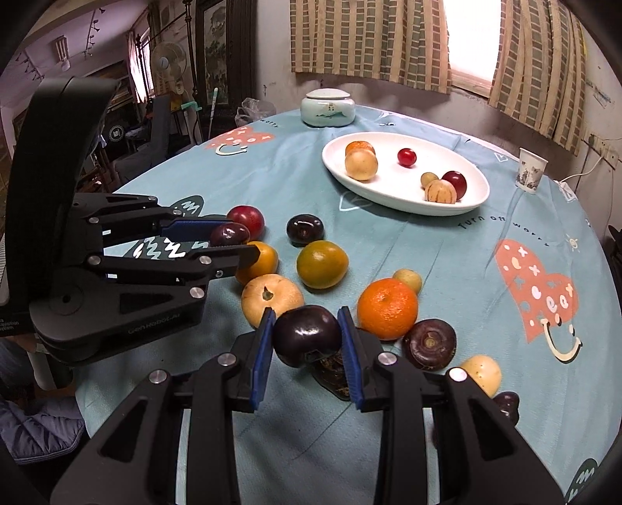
Checking the dark purple plum at (307, 334) against the surface at (232, 298), the one with less depth is the dark purple plum at (307, 334).
The depth at the surface at (180, 371) is 14 centimetres.
From where the picture was taken, the surface at (295, 317) is about 11 centimetres away.
